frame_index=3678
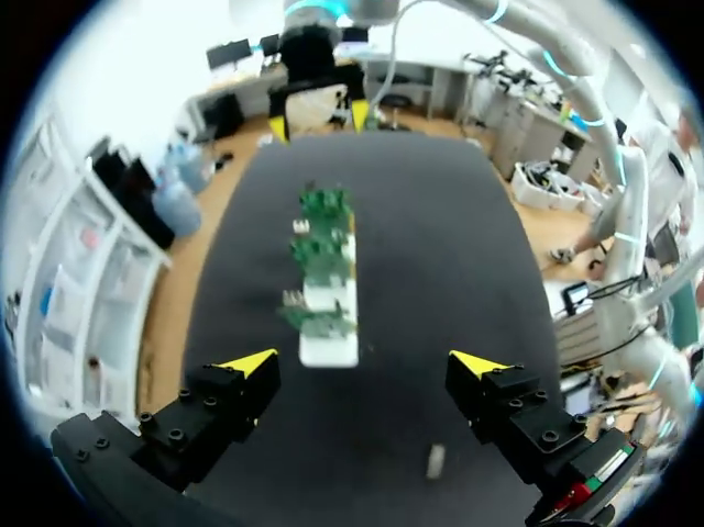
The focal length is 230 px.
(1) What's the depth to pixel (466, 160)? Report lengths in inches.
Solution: roughly 21.6in
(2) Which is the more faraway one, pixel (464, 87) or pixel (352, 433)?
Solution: pixel (464, 87)
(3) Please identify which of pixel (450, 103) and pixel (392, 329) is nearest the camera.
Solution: pixel (392, 329)
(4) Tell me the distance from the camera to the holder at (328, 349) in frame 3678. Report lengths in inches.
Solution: roughly 12.4in
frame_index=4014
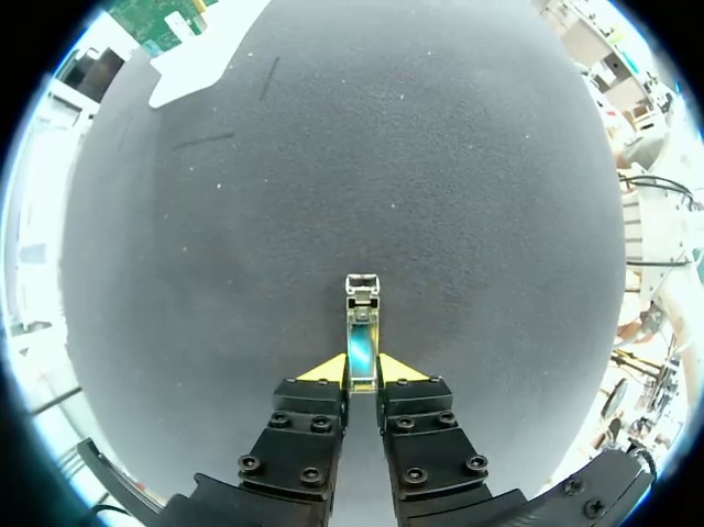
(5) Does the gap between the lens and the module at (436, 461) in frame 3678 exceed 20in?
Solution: no
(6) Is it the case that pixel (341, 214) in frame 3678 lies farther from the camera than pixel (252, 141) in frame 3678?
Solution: no
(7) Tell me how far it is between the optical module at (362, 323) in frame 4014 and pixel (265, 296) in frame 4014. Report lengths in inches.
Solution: roughly 1.8in
